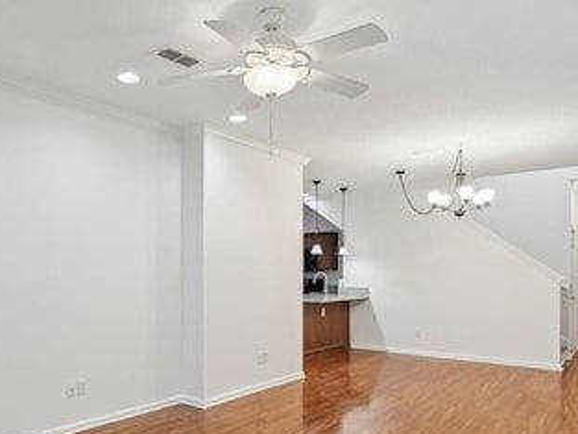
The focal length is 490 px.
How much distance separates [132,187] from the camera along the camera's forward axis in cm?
446

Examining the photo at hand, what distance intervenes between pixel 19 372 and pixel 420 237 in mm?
6493

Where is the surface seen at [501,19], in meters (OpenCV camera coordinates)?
(1.13, -1.07, 3.13)

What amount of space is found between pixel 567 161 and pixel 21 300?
675cm

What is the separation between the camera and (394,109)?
15.3 ft

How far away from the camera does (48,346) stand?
356 centimetres

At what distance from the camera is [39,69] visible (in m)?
3.38

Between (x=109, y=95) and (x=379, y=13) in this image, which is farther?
(x=109, y=95)

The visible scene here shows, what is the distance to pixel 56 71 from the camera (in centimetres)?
344

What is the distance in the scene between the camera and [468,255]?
26.1 feet

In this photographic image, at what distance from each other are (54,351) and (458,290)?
6.14 metres

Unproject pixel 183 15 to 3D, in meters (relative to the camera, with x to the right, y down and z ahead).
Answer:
(-0.61, -1.10, 2.82)

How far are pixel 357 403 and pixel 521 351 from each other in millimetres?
3489

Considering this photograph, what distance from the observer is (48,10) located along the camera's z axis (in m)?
2.68

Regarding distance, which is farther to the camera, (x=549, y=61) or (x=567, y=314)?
(x=567, y=314)

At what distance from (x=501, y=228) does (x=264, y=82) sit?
7.14 meters

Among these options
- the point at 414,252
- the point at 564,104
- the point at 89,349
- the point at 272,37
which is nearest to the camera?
the point at 272,37

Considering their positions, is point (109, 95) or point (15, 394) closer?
point (15, 394)

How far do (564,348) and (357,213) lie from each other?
3768mm

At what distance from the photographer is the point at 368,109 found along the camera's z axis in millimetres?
4629

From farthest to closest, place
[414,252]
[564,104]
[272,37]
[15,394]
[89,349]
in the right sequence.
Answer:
[414,252] > [564,104] > [89,349] > [15,394] > [272,37]

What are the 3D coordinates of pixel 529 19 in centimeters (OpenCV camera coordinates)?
(128, -107, 316)

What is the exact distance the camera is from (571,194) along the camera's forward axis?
28.1 feet
